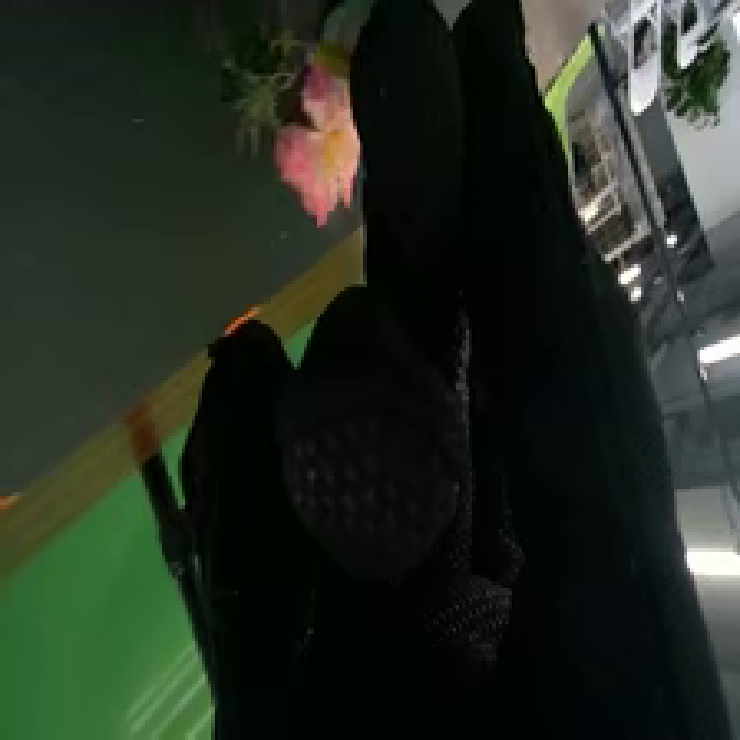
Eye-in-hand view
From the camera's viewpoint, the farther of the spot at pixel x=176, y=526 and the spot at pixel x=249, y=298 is the spot at pixel x=176, y=526.
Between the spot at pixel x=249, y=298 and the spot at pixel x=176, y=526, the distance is 18.4 centimeters.
